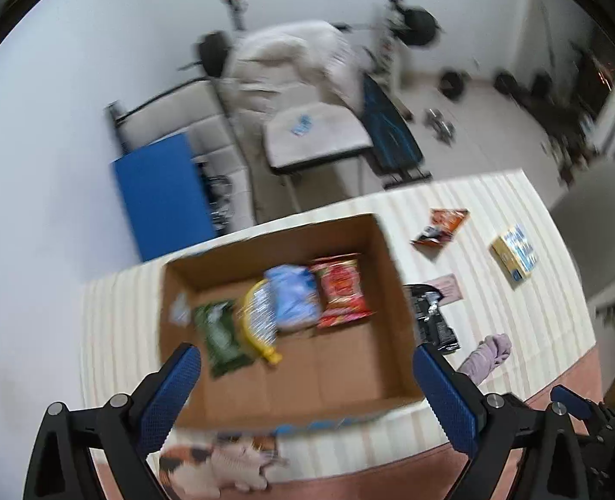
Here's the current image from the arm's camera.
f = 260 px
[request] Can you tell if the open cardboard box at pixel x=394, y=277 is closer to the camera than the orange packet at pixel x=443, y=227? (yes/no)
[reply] yes
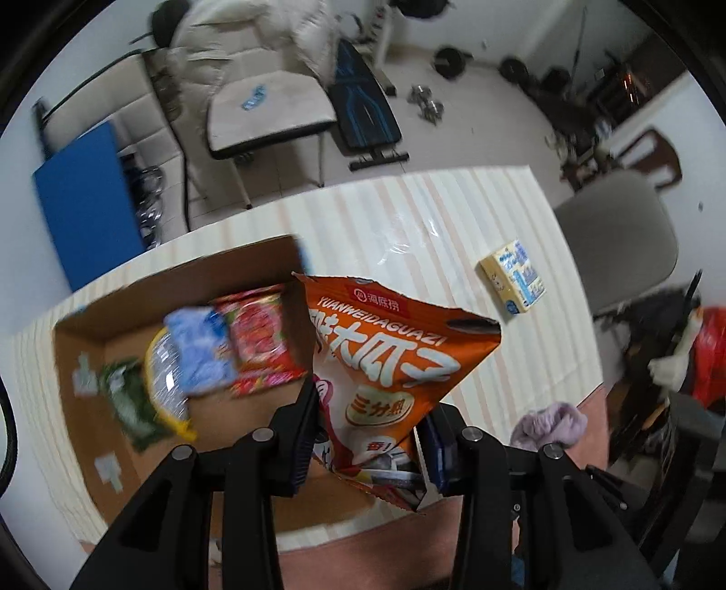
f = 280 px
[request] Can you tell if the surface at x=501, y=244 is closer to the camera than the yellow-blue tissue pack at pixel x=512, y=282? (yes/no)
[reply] no
